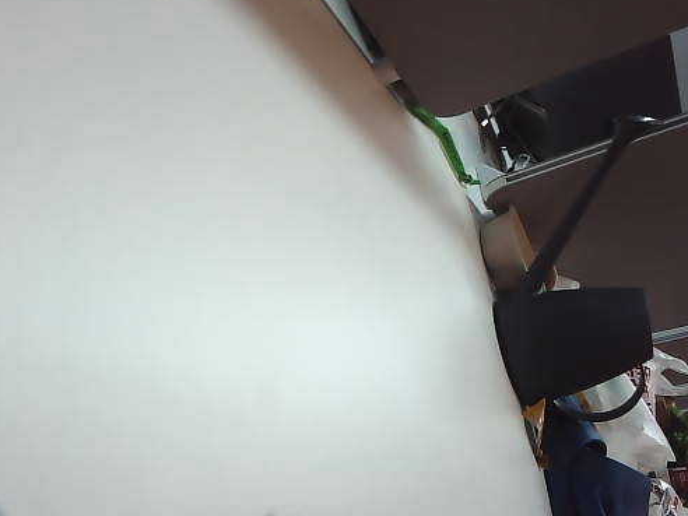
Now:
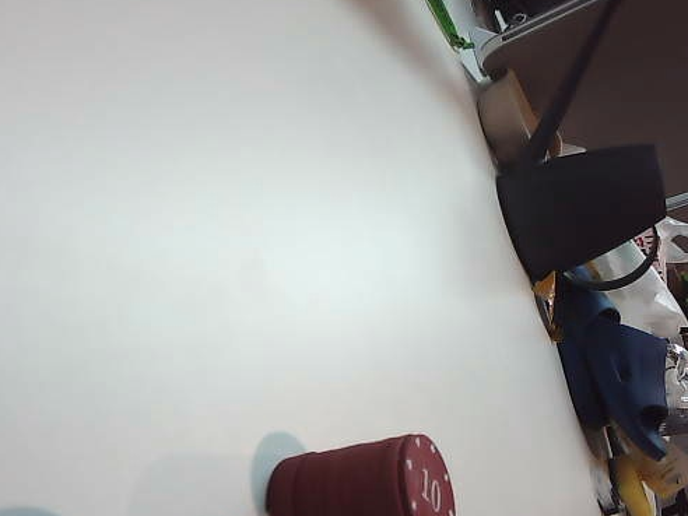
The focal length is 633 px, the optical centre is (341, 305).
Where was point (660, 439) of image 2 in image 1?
out of view
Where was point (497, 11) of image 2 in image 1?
[503, 149]
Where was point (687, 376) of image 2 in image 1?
[671, 514]
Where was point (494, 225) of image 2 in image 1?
[489, 350]
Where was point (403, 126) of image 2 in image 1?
[411, 257]
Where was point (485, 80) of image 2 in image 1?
[489, 213]
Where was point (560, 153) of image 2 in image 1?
[554, 286]
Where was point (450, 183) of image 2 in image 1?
[450, 310]
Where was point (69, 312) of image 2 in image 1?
[114, 432]
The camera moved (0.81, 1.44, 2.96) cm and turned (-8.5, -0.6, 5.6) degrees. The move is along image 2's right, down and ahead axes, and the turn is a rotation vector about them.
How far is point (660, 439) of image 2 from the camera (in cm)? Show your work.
In image 1: out of view, so can't triangulate
Depth ≈ 79.5 cm
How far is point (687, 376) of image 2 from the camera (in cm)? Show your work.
In image 1: (671, 514)
Lens distortion: small
Without the rotation = (671, 514) rotated by (8.5, 0.6, -5.6) degrees = (682, 383)
Disparity in y = 383 - 376 = 7 px, too small to triangulate
Depth ≈ 102.5 cm
